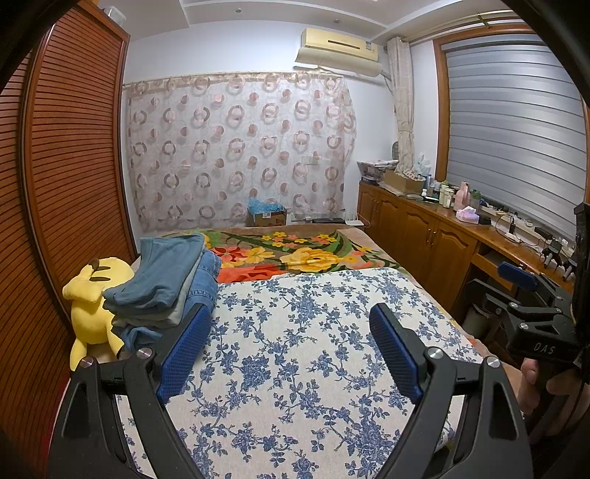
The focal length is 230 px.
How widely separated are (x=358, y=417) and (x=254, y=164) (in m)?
2.00

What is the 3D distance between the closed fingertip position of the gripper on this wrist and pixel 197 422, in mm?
244

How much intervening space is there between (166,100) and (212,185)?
953 millimetres

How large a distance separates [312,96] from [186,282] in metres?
2.08

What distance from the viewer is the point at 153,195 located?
72.19 inches

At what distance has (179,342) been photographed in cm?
7.4

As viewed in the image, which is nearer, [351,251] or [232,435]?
[232,435]

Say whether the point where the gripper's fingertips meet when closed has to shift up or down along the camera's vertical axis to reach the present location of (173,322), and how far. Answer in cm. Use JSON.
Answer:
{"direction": "down", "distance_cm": 7.0}

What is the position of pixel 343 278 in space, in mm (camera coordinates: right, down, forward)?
(131, 76, 543)

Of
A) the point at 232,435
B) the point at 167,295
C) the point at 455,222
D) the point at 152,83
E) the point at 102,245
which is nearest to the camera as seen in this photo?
the point at 232,435

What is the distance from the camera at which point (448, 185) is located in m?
1.52

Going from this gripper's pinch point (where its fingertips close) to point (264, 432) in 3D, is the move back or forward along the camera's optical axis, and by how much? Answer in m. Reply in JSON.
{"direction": "forward", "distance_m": 0.085}

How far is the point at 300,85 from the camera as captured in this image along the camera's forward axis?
5.610 feet

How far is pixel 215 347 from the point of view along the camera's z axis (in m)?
0.34

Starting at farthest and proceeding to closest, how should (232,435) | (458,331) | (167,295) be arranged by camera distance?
(458,331) > (167,295) > (232,435)

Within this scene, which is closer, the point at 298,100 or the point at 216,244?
the point at 216,244

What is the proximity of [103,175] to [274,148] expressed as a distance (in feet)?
4.84

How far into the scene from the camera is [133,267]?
951 mm

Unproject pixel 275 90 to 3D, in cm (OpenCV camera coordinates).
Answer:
(-12.7, -141.0, 169.1)

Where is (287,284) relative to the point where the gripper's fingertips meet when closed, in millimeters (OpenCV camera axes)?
(-4, 50, 386)

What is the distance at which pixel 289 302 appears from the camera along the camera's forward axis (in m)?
0.46

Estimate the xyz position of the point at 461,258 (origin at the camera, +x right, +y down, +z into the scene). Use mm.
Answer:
(1062, 69, 1118)

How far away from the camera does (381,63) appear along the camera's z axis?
5.242 feet

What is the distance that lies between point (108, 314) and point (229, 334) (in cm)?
41.2

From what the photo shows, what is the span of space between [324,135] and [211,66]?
1.26m

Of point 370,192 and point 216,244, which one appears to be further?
point 370,192

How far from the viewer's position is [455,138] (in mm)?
1384
